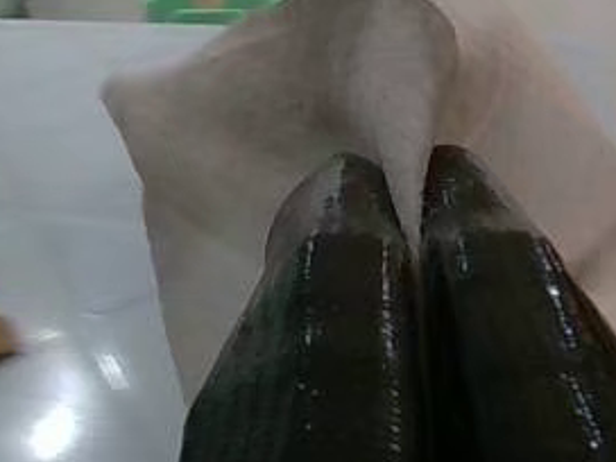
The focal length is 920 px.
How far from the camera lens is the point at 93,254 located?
0.43 m

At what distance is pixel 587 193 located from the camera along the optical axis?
13.0 centimetres

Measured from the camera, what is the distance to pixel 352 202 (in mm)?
79

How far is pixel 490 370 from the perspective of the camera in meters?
0.07

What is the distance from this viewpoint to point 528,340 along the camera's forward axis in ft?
0.22

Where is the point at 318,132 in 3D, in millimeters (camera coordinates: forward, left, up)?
(110, -1, 12)

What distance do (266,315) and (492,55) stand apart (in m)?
0.06

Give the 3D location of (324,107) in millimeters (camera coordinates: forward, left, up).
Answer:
(109, -2, 15)

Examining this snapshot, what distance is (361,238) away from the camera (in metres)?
0.07

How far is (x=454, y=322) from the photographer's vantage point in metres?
0.07

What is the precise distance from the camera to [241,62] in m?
0.12

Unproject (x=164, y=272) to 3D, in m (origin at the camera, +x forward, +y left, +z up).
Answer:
(0.134, 0.021, -0.006)

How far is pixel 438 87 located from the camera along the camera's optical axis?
0.10m

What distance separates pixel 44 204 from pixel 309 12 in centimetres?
39.7

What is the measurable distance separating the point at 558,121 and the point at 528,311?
0.07 meters
